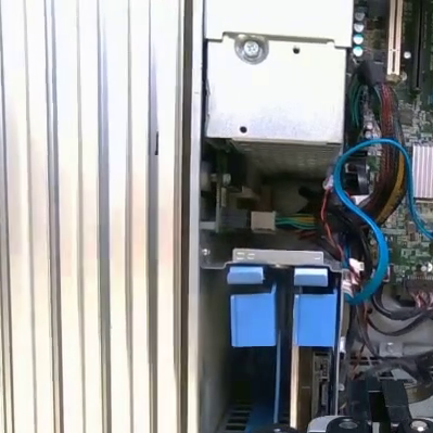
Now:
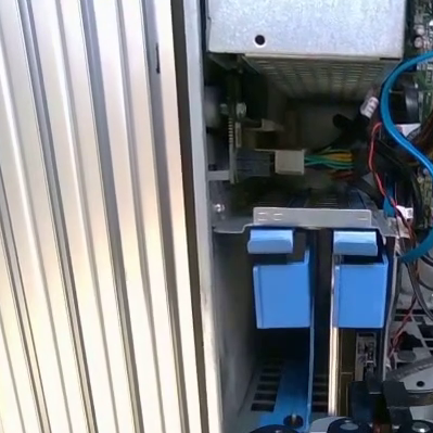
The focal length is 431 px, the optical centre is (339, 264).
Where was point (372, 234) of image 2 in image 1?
[324, 270]
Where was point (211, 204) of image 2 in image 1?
[200, 248]
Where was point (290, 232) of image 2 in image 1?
[261, 268]
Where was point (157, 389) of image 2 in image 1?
out of view
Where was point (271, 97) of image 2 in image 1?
[250, 171]
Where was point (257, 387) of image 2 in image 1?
[228, 421]
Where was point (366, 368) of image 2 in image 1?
[321, 384]
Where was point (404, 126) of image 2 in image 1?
[356, 197]
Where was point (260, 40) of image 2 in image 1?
[244, 130]
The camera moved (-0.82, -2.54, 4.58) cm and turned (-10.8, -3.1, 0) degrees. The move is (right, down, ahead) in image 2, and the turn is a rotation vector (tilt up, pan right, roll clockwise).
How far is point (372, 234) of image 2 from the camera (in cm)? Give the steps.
Same point in image 1: (324, 270)
Lens distortion: small
Corrected for the turn = (324, 270) rotated by (10.8, 3.1, 0) degrees = (347, 188)
Parallax in y = 188 - 234 = -46 px
Pixels from centre = 188 - 264 = -76 px
Depth = (focal length * move down - pixels from centre * move ahead) / parallax = (431 * (-2.54) - (-76) * 4.58) / (-46) = (-1094.74 - (-348.08)) / (-46) = -746.66 / (-46) = 16.2 cm
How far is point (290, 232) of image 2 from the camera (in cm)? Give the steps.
Same point in image 1: (261, 268)
Lens distortion: small
Corrected for the turn = (261, 268) rotated by (10.8, 3.1, 0) degrees = (284, 186)
Parallax in y = 186 - 232 = -46 px
Pixels from centre = 186 - 264 = -78 px
Depth = (focal length * move down - pixels from centre * move ahead) / parallax = (431 * (-2.54) - (-78) * 4.58) / (-46) = (-1094.74 - (-357.24)) / (-46) = -737.5 / (-46) = 16.0 cm
